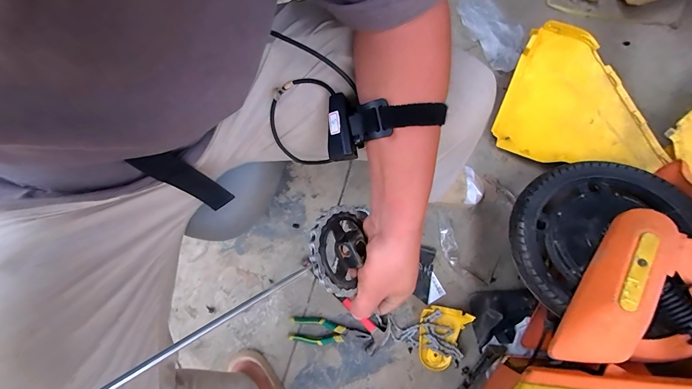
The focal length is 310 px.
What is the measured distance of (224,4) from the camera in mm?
233

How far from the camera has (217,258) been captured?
82.3 centimetres

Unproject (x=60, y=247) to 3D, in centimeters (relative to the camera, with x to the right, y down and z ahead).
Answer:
(-29.8, 5.5, 32.7)

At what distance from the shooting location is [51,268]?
31.7cm

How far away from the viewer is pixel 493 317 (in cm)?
74.3

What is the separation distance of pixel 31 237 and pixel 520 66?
102.6 centimetres

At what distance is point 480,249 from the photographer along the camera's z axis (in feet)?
2.82

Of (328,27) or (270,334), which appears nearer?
(328,27)

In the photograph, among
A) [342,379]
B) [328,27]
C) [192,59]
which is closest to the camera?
[192,59]

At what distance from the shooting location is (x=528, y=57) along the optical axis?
831 millimetres

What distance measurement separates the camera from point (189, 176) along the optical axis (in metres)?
0.36

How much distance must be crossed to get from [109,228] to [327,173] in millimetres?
552

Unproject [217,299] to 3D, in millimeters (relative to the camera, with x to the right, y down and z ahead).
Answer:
(-330, 270, 805)

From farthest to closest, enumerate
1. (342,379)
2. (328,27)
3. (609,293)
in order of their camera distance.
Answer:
(342,379)
(609,293)
(328,27)

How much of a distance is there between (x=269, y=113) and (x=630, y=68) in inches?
43.05

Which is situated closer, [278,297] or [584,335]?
[584,335]

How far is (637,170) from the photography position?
708mm

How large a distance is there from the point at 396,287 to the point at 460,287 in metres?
0.60

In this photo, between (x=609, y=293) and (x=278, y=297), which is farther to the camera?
(x=278, y=297)

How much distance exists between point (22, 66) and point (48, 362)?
0.27m

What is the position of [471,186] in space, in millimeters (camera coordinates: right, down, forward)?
(324, -22, 809)

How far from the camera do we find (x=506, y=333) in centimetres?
75.3

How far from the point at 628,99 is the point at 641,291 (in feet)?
1.61
